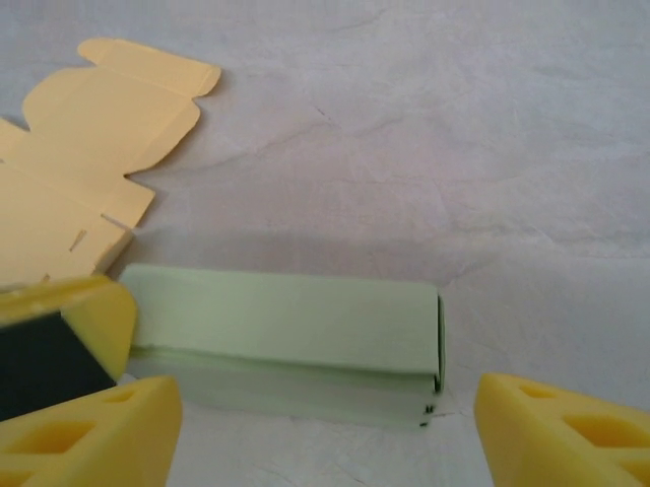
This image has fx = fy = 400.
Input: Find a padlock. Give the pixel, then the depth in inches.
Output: I don't see any padlock in this image.
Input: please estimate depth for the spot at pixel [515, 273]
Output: 10.2 inches
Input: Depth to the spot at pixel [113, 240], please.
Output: 12.9 inches
